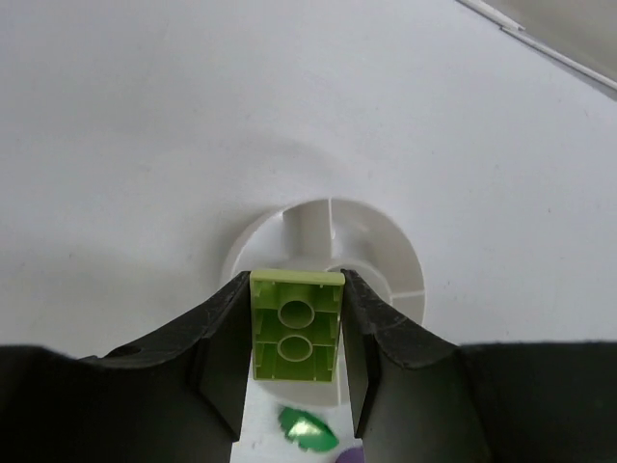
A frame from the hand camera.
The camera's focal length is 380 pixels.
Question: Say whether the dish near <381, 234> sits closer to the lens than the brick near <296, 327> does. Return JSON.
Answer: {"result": false}

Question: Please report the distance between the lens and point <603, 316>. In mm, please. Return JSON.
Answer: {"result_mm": 478}

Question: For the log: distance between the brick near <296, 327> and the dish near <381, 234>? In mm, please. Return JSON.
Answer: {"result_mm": 165}

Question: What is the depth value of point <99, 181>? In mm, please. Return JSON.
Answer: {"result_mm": 298}

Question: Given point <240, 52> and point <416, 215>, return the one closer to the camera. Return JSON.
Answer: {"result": "point <240, 52>"}

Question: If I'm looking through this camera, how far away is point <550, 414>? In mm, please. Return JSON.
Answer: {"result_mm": 30}

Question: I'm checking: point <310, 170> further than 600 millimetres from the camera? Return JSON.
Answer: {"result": false}

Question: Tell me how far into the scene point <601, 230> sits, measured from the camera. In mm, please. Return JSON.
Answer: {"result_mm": 476}

